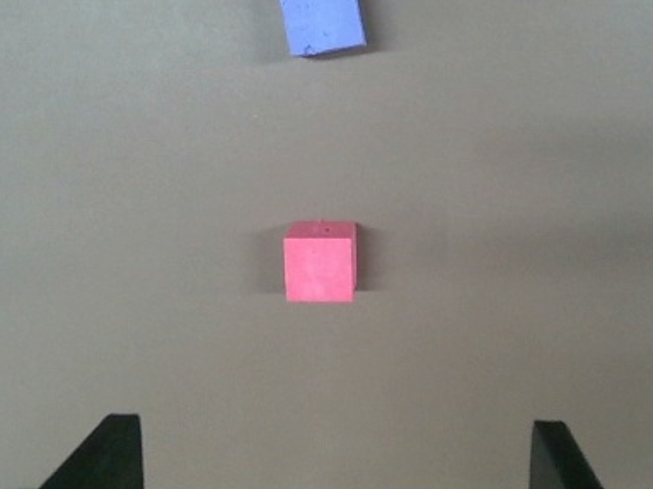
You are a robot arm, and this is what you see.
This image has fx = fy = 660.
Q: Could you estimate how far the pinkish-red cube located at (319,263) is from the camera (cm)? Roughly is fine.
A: Somewhere near 59 centimetres.
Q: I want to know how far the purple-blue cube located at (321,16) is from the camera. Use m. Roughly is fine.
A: About 0.53 metres.
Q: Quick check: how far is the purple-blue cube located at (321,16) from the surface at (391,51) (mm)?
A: They're about 86 millimetres apart.
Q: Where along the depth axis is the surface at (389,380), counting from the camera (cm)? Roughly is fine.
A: Estimated at 67 centimetres.
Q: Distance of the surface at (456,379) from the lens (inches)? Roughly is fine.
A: Its depth is about 26 inches.
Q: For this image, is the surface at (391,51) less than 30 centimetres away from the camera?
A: No.
